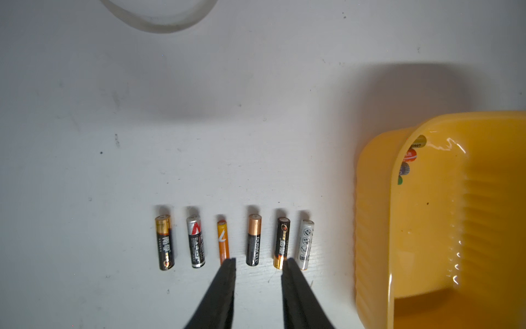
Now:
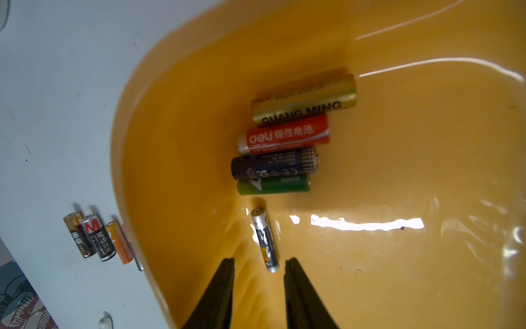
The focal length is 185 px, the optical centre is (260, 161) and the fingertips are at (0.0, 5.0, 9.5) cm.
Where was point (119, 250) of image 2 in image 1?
[225, 253]
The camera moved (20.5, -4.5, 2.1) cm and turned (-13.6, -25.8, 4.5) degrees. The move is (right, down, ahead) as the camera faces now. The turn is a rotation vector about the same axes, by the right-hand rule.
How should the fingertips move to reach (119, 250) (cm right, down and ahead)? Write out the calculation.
Same point in image 1: (225, 253)
Lens distortion: small
Without the rotation = (225, 253) rotated by (13.6, 25.8, -4.5) degrees = (315, 203)
Parallax in x = 315 - 119 = 196 px
Pixels from centre = 315 - 260 = 55 px
Depth = (focal length · move right - pixels from centre · move ahead) / parallax = (185 · 20.5 - 55 · 2.1) / 196 = (3792.5 - 115.5) / 196 = 3677 / 196 = 18.8 cm
Right of the camera ≈ -14.5 cm
Down from the camera ≈ 8.5 cm
From the fingertips = (right, down, depth) - fingertips = (-14.5, 8.5, 18.8) - (0.0, 5.0, 9.5) = (-14.5, 3.5, 9.3) cm
If I closed now, would that point be between the fingertips? no
